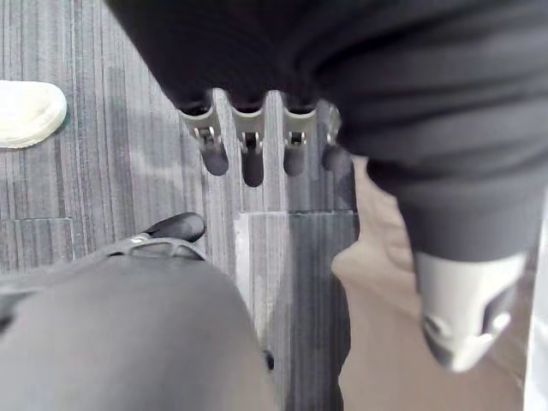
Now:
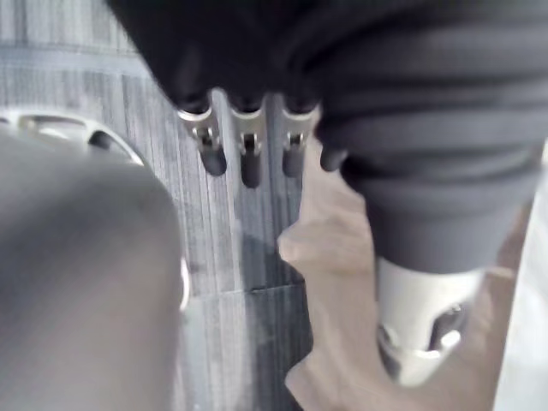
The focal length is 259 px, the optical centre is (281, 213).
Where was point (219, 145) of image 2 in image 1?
on the gripper
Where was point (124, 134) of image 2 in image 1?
hidden
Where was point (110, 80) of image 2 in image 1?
hidden
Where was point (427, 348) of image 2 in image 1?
on the gripper
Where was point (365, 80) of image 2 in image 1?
on the gripper
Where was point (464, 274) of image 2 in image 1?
on the gripper
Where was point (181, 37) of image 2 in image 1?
on the gripper
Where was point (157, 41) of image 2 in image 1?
on the gripper
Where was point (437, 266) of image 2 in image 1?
on the gripper
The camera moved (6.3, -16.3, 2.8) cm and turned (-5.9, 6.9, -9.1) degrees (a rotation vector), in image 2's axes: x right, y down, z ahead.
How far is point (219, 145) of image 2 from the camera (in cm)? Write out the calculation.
Match in image 1: it moves with the camera, so can't triangulate
Depth ~ 14.5 cm
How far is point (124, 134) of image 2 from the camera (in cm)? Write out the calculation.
Match in image 1: hidden, so can't triangulate
Depth ~ 47.5 cm
